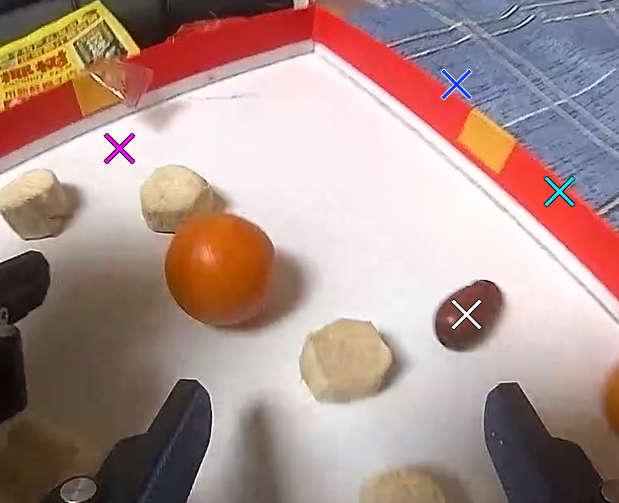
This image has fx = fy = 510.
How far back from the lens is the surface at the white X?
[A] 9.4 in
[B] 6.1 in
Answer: [B] 6.1 in
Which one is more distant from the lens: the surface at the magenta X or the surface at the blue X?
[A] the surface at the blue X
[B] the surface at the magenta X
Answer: [A] the surface at the blue X
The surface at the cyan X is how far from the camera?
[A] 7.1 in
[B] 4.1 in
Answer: [A] 7.1 in
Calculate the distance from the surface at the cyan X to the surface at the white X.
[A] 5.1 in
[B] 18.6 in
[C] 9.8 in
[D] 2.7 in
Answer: [D] 2.7 in
